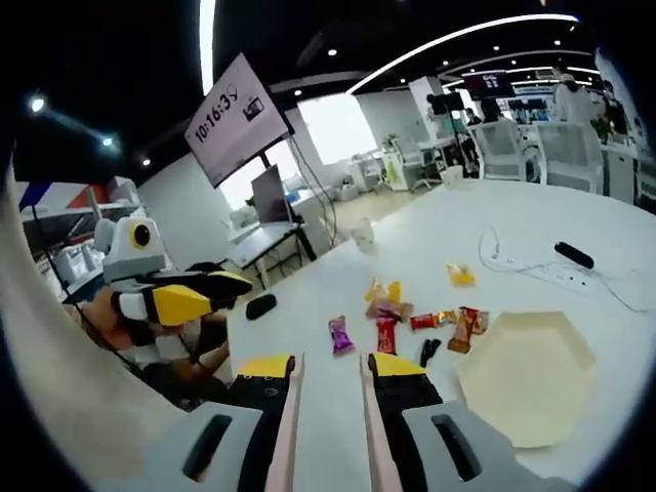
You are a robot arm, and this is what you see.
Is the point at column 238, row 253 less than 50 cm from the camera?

no

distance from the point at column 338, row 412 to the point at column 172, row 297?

26.9 cm

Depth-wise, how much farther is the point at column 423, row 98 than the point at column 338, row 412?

438.8 cm

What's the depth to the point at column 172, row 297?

11.2 cm

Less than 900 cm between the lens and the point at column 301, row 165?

yes

